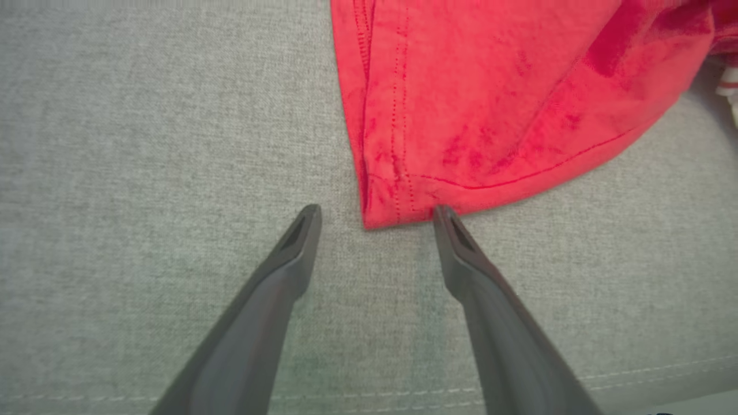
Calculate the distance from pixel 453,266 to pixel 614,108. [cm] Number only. 11.3
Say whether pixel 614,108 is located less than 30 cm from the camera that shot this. Yes.
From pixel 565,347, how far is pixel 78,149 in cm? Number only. 18.6
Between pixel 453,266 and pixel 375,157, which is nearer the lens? pixel 453,266
